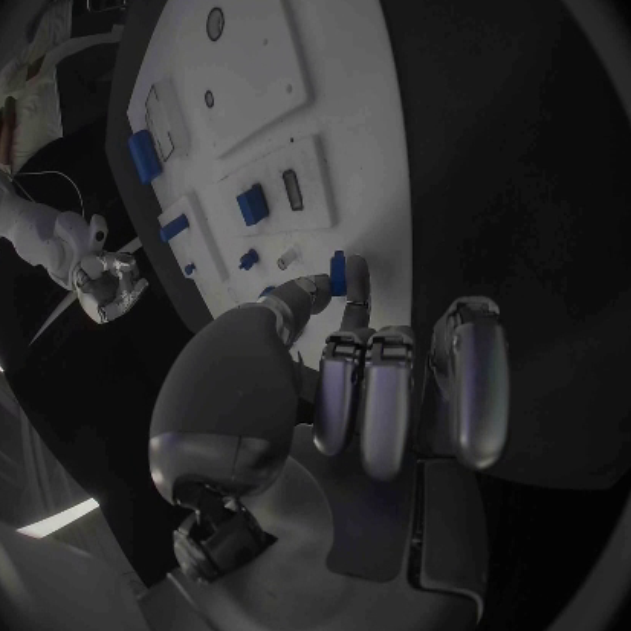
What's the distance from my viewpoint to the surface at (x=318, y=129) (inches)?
4.2 in.
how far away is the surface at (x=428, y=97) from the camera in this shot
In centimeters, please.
Approximately 7.3 cm.
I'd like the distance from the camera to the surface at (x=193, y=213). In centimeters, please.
21.8 cm, roughly.
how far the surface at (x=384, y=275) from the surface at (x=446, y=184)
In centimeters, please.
Straight line: 6.5 cm.
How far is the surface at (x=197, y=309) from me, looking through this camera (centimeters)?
Estimated at 48.2 cm.
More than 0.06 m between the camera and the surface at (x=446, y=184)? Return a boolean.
true
